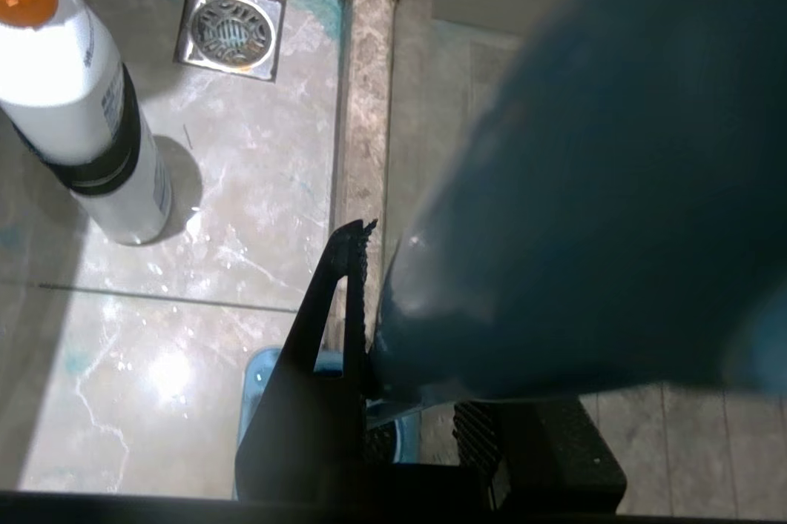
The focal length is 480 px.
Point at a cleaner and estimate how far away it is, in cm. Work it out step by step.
Location: (78, 138)
Edges: (24, 141), (127, 68)
Size in pixels = sqrt((127 - 24)^2 + (141 - 68)^2) = 126 px
Real size ≈ 6.6 cm
Depth = focal length * real size / size in pixels = 480 * 6.6 / 126 = 25.1 cm
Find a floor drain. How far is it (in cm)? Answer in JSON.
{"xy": [233, 24], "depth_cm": 47.8}
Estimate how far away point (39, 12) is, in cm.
19.7
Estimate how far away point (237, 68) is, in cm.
46.7
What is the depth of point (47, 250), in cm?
40.2
